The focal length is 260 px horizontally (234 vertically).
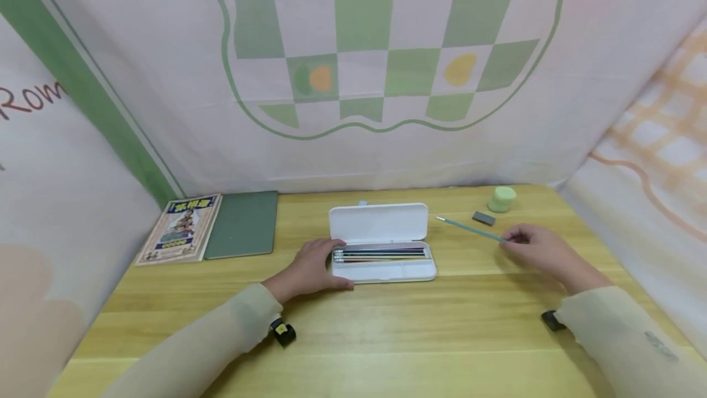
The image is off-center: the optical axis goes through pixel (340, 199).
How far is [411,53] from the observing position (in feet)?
1.41

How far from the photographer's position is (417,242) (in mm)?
562

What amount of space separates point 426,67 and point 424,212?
294 mm

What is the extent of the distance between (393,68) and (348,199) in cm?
34.8

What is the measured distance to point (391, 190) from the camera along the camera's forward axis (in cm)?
71.1

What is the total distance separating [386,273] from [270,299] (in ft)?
0.74

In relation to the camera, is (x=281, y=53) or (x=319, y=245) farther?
(x=319, y=245)

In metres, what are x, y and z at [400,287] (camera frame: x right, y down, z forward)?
(0.115, 0.186, 0.503)

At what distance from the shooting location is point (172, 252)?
570 mm

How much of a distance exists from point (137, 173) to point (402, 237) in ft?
2.00

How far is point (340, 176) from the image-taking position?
2.143 feet

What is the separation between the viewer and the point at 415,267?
1.707 ft

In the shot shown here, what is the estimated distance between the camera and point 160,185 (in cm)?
65.0

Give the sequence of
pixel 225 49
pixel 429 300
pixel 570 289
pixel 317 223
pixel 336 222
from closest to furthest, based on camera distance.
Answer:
1. pixel 570 289
2. pixel 225 49
3. pixel 429 300
4. pixel 336 222
5. pixel 317 223

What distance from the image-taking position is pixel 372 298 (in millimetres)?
490

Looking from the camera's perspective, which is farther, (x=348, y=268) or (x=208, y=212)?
(x=208, y=212)

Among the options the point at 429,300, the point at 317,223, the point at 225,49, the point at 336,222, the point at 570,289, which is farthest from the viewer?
the point at 317,223

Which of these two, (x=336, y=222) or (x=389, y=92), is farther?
(x=336, y=222)

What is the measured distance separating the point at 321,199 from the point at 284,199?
0.322 feet

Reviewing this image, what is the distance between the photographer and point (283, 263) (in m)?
0.56

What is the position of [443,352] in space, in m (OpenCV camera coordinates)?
(0.165, 0.273, 0.422)

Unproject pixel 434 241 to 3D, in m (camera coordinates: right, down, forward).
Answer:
(0.207, 0.105, 0.578)

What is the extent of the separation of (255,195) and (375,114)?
0.39m
